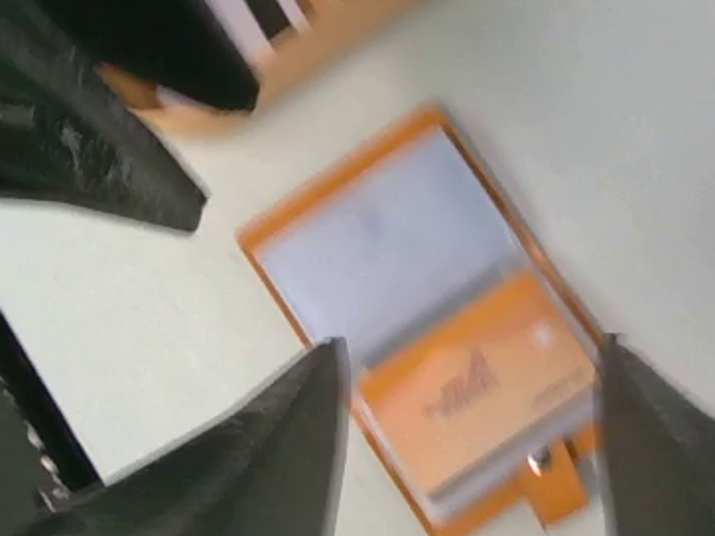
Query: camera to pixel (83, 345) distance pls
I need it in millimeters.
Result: Its depth is about 388 mm.
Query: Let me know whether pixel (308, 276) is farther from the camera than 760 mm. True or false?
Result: false
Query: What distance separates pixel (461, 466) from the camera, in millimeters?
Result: The depth is 333 mm.
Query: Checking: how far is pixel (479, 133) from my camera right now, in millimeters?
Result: It's 358 mm away.
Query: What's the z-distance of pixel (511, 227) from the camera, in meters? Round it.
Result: Its depth is about 0.34 m.
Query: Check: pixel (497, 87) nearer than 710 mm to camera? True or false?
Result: true
